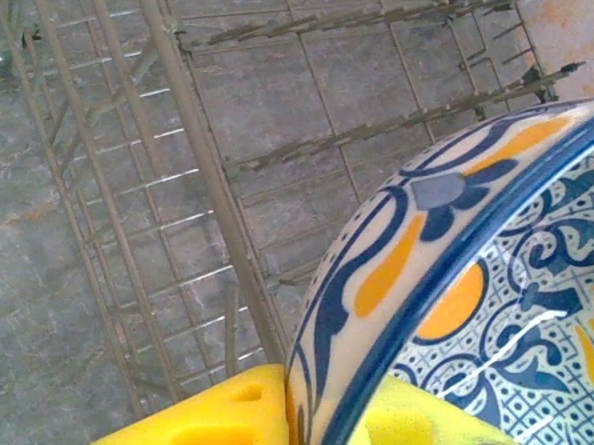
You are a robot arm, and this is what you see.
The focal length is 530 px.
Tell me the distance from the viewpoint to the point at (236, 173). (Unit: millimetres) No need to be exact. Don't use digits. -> Four hundred twenty-three millimetres
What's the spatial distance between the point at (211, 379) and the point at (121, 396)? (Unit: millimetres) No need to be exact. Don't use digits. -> Sixty-two millimetres
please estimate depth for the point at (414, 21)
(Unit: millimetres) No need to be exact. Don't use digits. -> Five hundred seventy-four millimetres
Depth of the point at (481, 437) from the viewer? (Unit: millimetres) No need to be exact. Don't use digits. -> Sixty-six millimetres
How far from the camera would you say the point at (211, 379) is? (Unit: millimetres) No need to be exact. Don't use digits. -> Three hundred eighty-three millimetres
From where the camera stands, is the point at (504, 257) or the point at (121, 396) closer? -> The point at (504, 257)
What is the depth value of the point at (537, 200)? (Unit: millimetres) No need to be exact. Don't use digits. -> One hundred nineteen millimetres
